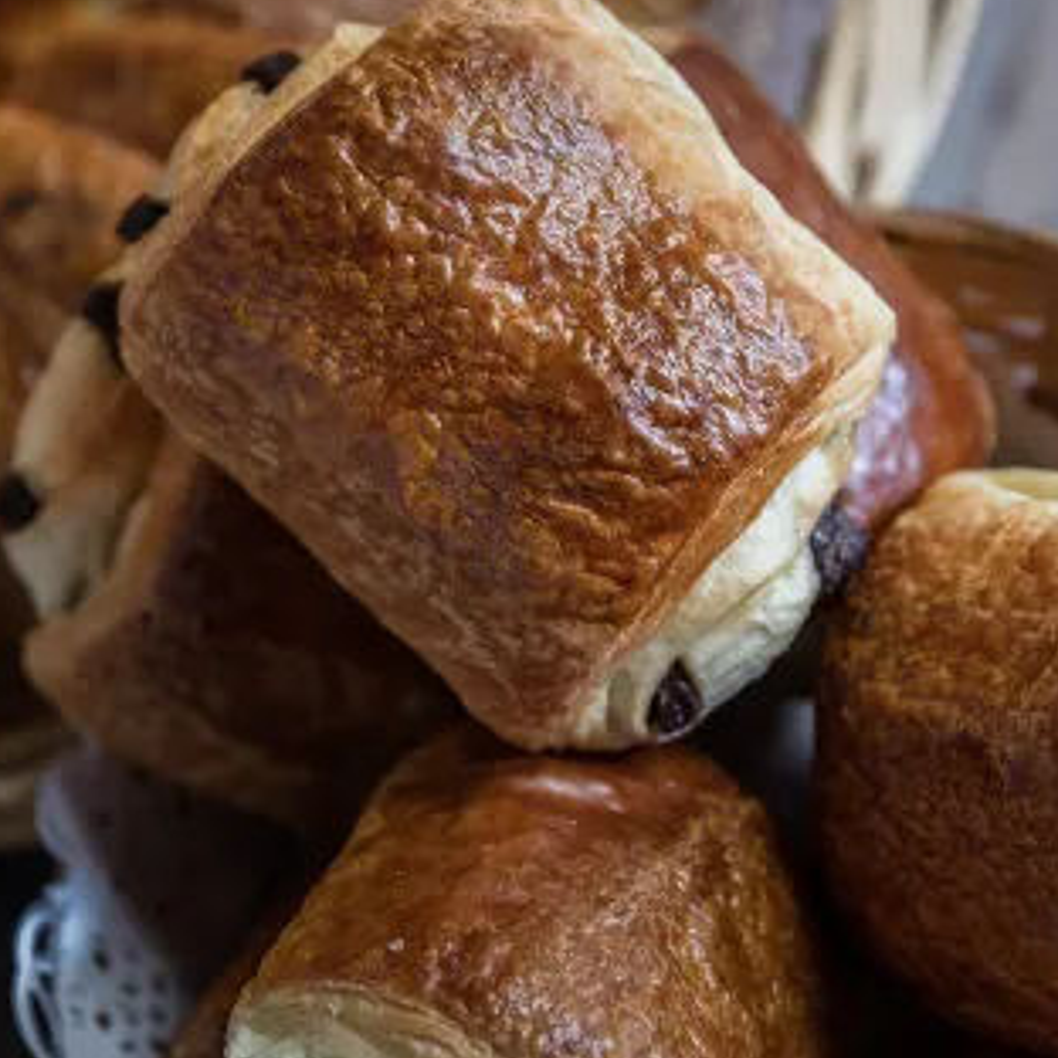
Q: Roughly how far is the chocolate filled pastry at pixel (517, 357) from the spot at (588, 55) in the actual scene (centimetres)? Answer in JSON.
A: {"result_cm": 4.1}
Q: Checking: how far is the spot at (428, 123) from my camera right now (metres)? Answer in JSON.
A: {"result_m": 0.368}
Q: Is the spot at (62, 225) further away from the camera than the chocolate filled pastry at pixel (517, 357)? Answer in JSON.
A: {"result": true}
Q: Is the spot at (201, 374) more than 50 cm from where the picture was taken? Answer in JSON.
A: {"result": false}
